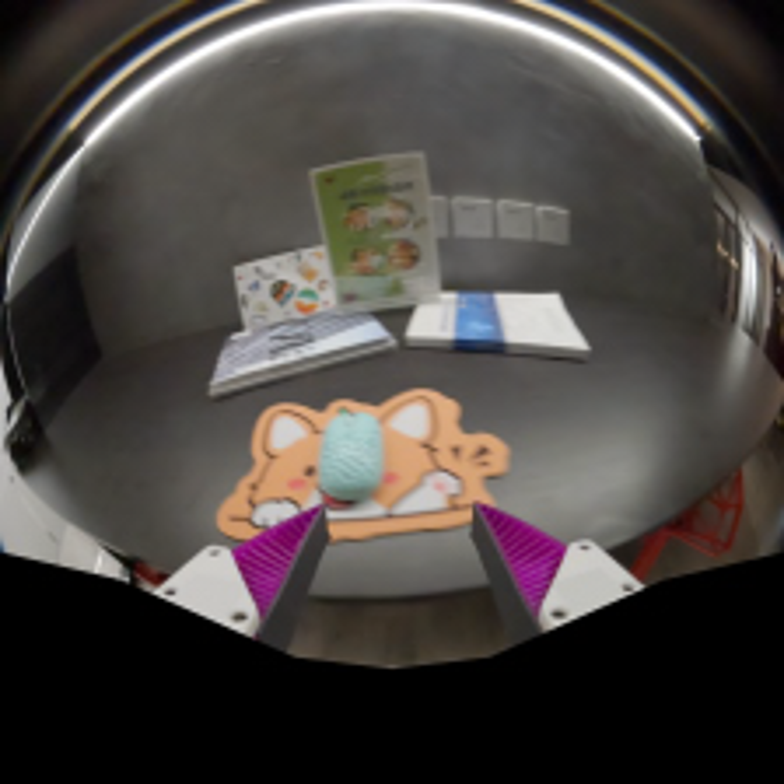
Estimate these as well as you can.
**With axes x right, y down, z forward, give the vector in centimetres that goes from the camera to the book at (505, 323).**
(19.4, -11.6, 49.3)

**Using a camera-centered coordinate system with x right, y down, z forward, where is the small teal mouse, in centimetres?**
(-3.5, 4.7, 26.0)

